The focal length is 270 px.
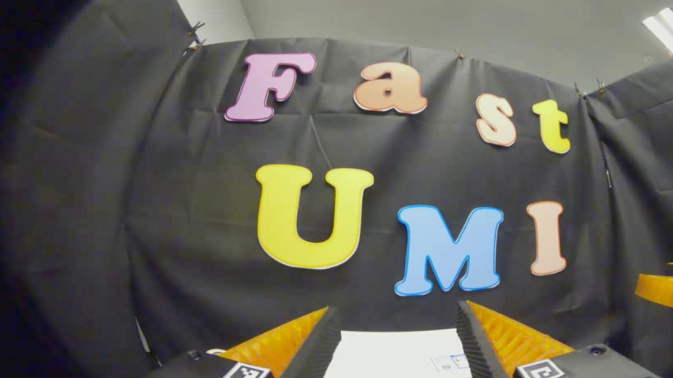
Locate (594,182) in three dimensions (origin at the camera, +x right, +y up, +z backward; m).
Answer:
(1.097, 0.039, -0.715)

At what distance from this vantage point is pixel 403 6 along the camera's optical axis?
1.667 m

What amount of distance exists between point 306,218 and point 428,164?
43.0cm

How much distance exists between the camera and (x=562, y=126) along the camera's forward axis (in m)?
0.833

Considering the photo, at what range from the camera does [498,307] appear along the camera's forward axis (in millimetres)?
668

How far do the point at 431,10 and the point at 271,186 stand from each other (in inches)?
84.35

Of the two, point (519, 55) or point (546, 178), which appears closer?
point (546, 178)

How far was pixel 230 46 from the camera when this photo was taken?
3.083ft

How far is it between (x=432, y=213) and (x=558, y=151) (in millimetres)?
680

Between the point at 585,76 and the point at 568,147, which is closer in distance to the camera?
the point at 568,147

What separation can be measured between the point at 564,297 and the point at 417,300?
61.5cm

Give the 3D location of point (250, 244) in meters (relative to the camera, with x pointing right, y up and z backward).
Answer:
(-0.263, -0.183, -0.732)

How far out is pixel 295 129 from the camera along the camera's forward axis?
841 millimetres

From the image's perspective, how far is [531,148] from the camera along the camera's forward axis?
0.805 m

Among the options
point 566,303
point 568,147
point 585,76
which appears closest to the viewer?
point 566,303

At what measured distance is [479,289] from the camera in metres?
0.693

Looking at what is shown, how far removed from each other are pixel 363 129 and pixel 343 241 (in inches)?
16.17

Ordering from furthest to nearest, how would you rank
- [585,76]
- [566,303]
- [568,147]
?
[585,76] → [568,147] → [566,303]

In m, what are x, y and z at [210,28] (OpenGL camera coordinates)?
(-1.088, 1.373, -1.488)

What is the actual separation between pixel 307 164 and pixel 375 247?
0.355 meters

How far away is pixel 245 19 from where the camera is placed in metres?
1.963

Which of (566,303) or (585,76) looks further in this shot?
(585,76)

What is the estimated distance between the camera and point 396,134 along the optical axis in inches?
32.41
